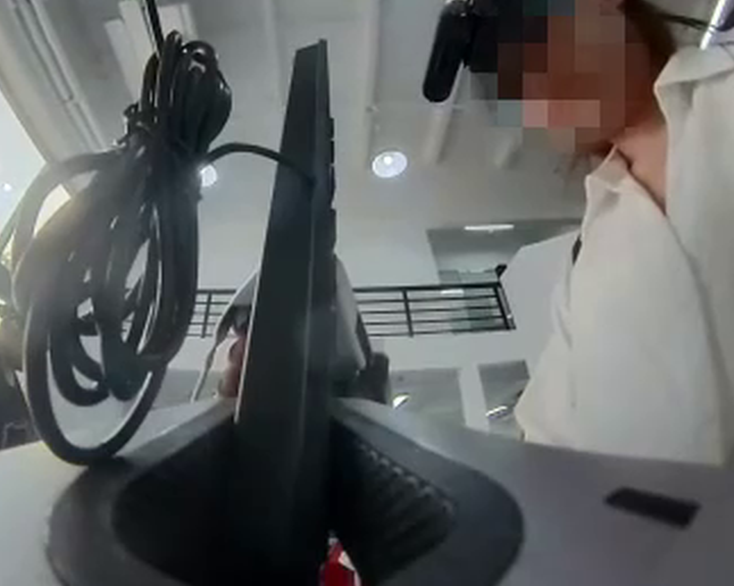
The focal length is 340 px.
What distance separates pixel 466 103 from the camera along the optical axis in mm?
5928

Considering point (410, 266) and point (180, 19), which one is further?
point (410, 266)

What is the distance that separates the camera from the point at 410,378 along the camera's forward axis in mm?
5228

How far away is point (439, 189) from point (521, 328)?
11.251ft

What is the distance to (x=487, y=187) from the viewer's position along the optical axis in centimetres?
748.9

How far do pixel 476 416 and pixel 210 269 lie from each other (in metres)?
4.656

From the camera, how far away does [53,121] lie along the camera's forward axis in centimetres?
288.1

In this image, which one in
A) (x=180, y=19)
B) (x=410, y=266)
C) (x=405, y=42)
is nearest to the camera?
(x=180, y=19)

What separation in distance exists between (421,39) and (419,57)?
0.315 meters

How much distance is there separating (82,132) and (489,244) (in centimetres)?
768.5

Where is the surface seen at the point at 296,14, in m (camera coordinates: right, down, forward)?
(-0.819, -3.994, 3.917)

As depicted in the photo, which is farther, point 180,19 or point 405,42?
point 405,42

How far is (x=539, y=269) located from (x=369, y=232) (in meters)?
2.942

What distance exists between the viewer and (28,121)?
2710mm

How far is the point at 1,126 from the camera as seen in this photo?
7.591 feet

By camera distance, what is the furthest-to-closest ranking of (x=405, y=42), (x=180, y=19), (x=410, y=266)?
(x=410, y=266) > (x=405, y=42) > (x=180, y=19)

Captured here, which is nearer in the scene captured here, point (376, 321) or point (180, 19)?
point (180, 19)

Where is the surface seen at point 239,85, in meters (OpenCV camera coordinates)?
(-1.909, -3.309, 4.567)

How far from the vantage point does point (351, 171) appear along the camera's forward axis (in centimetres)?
677.6

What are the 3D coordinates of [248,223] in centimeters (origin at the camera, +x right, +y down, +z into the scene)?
(-217.4, -127.1, 605.2)

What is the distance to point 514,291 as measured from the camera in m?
5.415

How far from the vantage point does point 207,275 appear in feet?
17.729

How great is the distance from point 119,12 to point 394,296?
5.958m
